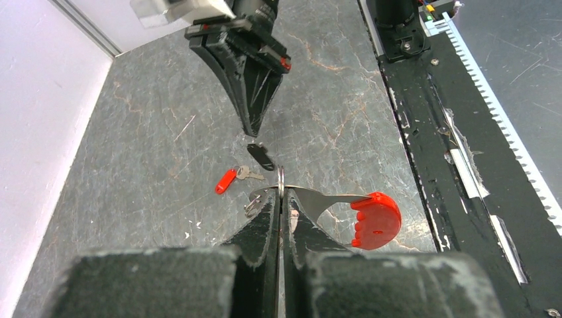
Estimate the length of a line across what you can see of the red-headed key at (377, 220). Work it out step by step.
Physical size ≈ 2.5 cm
Edge pixels: (358, 221), (401, 220)
Size in pixels = √((401 - 358)² + (221 - 220)²) = 43 px
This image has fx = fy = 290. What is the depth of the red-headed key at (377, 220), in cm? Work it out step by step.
Distance from the camera = focal length · physical size / size in pixels = 290 · 2.5 / 43 = 16.9 cm
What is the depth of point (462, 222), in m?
0.332
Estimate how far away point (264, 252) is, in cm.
7.4
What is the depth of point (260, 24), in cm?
28.9
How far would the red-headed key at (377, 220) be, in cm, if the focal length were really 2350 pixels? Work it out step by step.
Distance from the camera = focal length · physical size / size in pixels = 2350 · 2.5 / 43 = 136.6 cm
